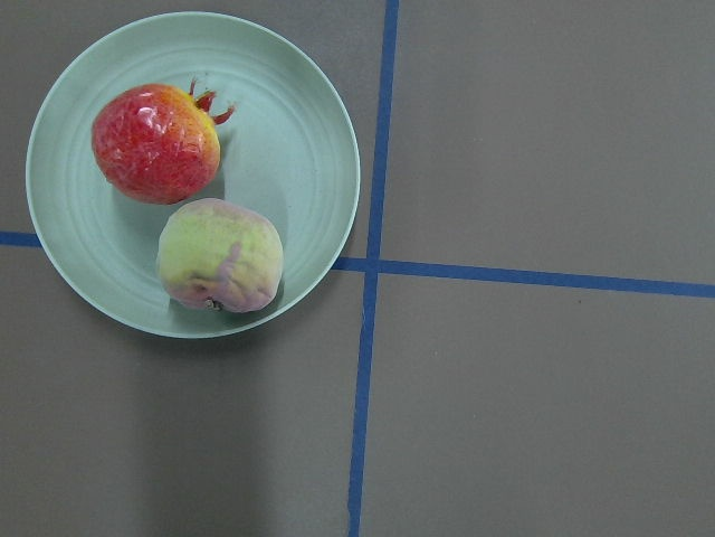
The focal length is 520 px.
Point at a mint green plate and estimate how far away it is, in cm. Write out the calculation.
Pixel: (288, 145)
Edge pixels: (27, 175), (359, 175)
Apparent size = 359 - 27 = 332 px
Real size ≈ 22.8 cm
Distance from the camera = focal length × real size / apparent size = 520 × 22.8 / 332 = 35.7 cm
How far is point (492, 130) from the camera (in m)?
0.401
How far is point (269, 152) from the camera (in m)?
0.384
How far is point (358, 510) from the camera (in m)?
0.379
